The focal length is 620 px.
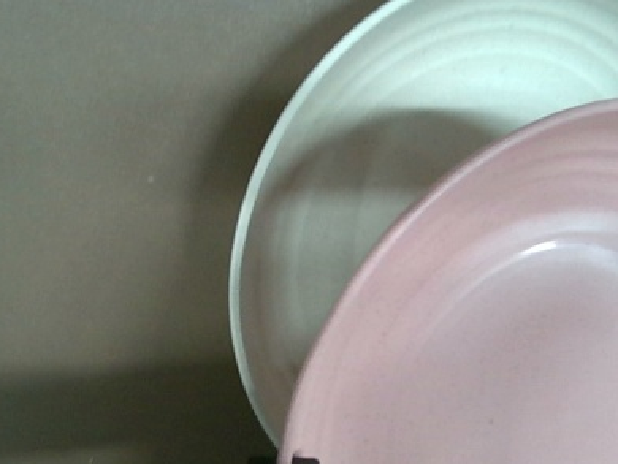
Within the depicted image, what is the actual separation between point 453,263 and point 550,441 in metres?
0.067

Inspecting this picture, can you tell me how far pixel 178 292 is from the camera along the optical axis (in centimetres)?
20.0

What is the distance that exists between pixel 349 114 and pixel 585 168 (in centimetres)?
6.8

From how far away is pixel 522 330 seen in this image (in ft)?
0.546

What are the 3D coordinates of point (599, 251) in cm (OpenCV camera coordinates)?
(7.9, 0.5, 16.5)

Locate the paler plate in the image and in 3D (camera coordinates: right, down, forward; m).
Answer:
(474, 103), at (0.053, -0.041, 0.199)

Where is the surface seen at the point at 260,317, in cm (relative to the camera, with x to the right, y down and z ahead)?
(-1.5, 2.7, 19.0)

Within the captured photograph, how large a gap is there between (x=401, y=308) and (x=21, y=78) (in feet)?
0.397

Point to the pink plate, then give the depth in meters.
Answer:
(569, 372), 0.172 meters

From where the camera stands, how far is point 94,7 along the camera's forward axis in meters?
0.174

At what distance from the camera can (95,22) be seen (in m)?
0.175

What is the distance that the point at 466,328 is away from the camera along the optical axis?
0.163 metres

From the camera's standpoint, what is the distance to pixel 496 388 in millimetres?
169

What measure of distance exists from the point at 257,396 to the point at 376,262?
0.072 meters

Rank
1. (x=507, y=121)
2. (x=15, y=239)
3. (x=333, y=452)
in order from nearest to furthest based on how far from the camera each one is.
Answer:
1. (x=333, y=452)
2. (x=15, y=239)
3. (x=507, y=121)

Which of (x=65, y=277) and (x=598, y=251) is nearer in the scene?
(x=598, y=251)

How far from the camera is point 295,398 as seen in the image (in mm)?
141

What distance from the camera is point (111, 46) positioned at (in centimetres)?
17.8

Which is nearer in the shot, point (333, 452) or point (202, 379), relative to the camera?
point (333, 452)
